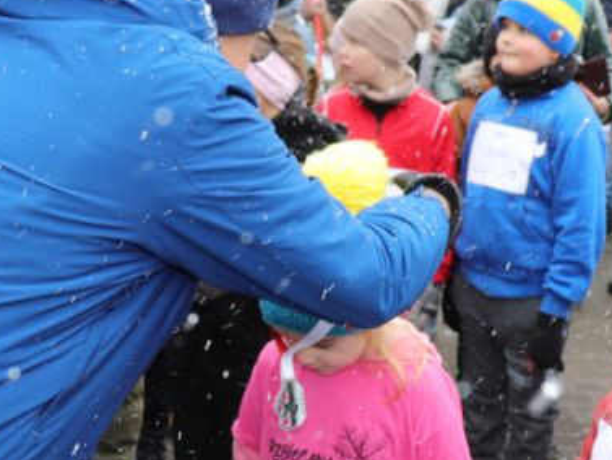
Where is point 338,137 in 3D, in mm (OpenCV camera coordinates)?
(90, -256, 3359)

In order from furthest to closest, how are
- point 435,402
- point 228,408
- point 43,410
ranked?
point 228,408
point 435,402
point 43,410

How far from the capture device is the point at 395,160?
4.50 m

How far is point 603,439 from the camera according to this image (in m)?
2.86

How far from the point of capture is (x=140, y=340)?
182cm

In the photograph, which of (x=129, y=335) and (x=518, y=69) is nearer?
(x=129, y=335)

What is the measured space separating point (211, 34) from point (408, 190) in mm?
720

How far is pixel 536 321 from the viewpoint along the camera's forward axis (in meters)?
4.36

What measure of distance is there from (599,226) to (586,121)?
0.37 m

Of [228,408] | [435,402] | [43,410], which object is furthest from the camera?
[228,408]

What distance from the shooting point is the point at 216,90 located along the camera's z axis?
173 centimetres

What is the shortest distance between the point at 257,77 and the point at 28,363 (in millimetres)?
2053

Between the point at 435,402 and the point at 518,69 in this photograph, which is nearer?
the point at 435,402

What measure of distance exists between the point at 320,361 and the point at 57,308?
1017 mm

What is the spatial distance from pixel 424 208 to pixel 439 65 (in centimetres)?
441

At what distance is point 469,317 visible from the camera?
4.54 metres

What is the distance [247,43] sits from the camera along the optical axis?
2.24 metres

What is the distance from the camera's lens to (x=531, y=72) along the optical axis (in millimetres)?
4261

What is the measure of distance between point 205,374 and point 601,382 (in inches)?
132

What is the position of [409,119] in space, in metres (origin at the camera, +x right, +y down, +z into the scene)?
(0.39, -0.41, 4.50)

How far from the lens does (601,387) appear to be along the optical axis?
6.34 m

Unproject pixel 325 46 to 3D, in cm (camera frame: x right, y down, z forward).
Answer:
(14, -131, 869)
